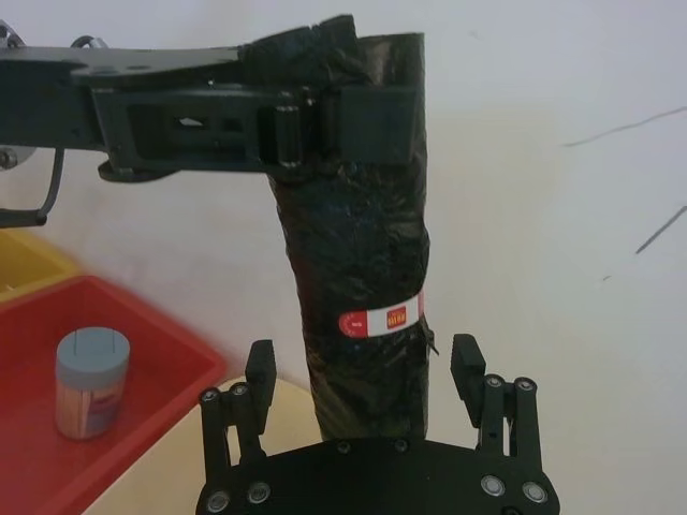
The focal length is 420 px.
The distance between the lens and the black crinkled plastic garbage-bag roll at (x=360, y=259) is 125 mm.
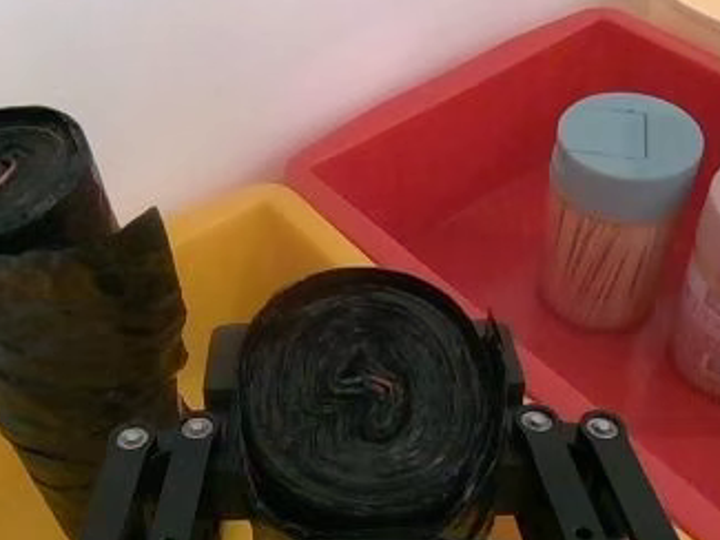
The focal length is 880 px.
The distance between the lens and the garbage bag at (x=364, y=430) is 146 mm.
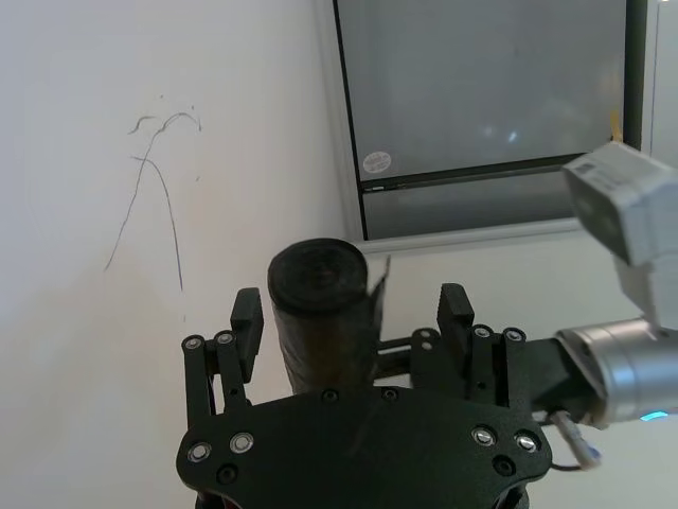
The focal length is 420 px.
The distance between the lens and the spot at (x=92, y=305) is 252 mm.
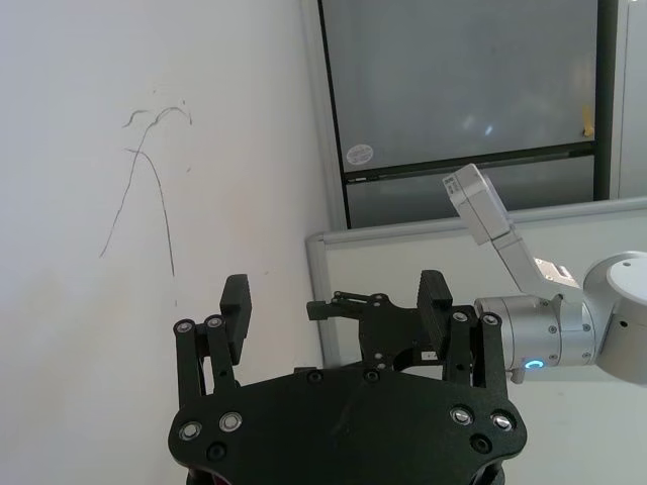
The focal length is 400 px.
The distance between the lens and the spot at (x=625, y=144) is 1027 mm.
